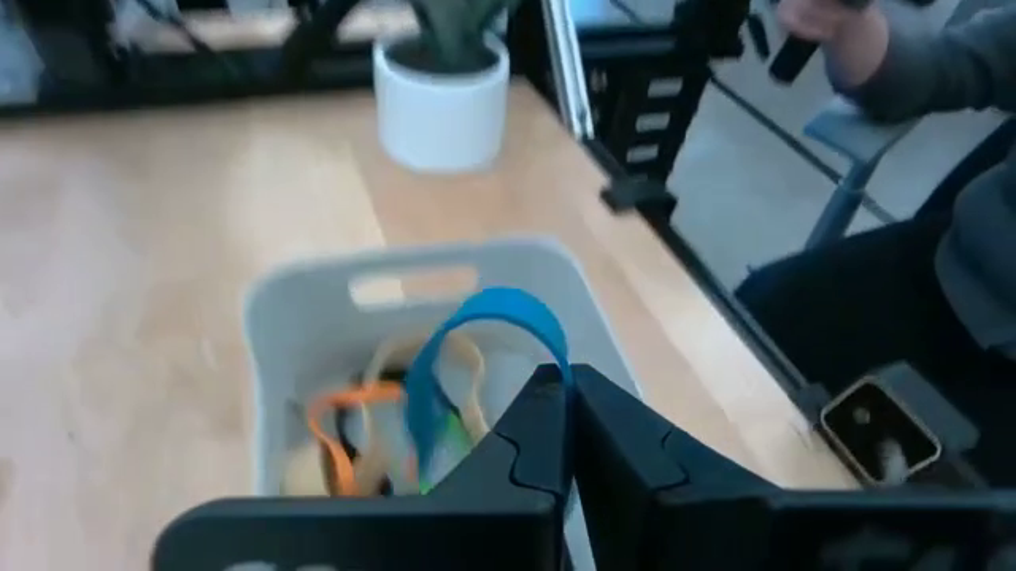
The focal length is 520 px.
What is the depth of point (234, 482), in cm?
22.5
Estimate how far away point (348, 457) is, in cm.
21.7
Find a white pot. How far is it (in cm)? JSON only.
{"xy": [438, 110], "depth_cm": 34.8}
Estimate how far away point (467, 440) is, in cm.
23.9
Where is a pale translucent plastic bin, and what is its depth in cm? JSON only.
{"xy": [315, 335], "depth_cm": 23.6}
